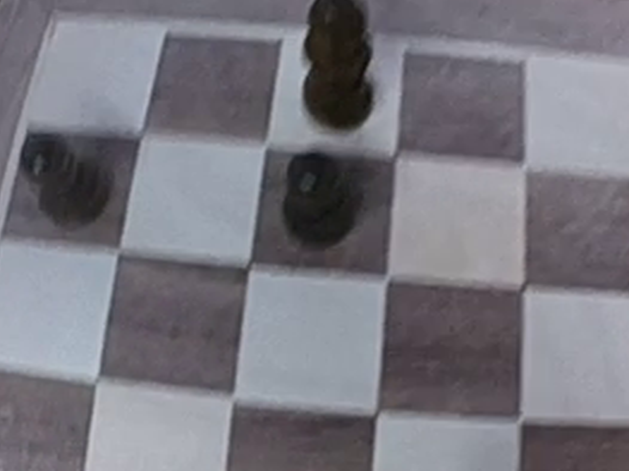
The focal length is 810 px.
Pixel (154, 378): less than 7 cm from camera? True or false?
False.
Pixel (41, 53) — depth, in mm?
Roughly 202 mm from the viewpoint.
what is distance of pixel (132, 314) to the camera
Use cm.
Somewhere near 17.8 cm.
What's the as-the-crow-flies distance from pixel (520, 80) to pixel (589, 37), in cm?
Just about 2.4 cm.
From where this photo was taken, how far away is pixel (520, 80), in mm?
Its depth is about 194 mm.
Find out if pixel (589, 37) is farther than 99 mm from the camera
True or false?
True.
